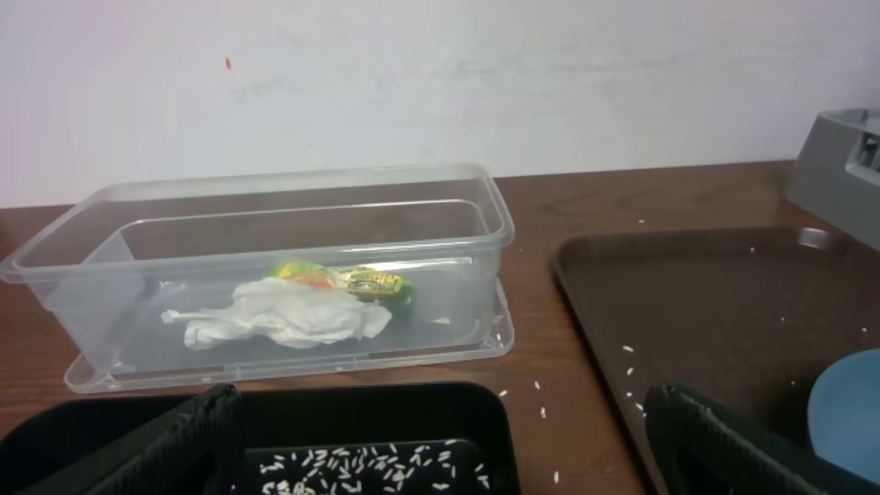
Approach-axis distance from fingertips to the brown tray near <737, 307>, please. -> Approximately 23.6 cm.
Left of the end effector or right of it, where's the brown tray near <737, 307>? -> Right, as far as I can tell.
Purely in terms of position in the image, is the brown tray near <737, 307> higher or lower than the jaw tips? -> In the image, the brown tray near <737, 307> appears higher than the jaw tips.
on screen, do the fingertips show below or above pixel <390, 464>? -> The fingertips appear above pixel <390, 464> in the picture.
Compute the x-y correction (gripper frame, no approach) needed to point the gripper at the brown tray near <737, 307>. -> You'd move 24.3 cm right and 13.2 cm down.
